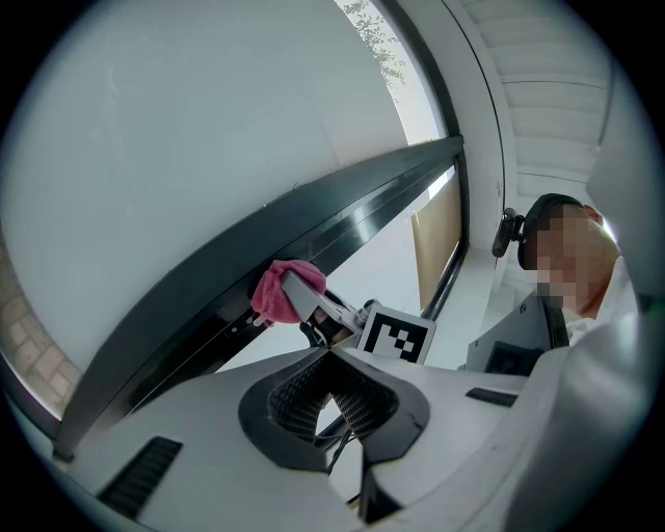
Depth reading at point (277, 325) (millimetres)? -> 282 mm
What is the distance between point (311, 281) and point (334, 287), measured point to point (millimetres)? -> 148 mm
Need the closer of point (267, 283) and point (334, 287) to the camera. -> point (267, 283)
Given point (311, 281) and point (321, 315), return the one closer to the camera. -> point (321, 315)
Distance of point (281, 307) relative to point (321, 315) (millimetres)? -> 59 mm
Depth of point (281, 307) from the viewer (millimetres)? -> 196 mm
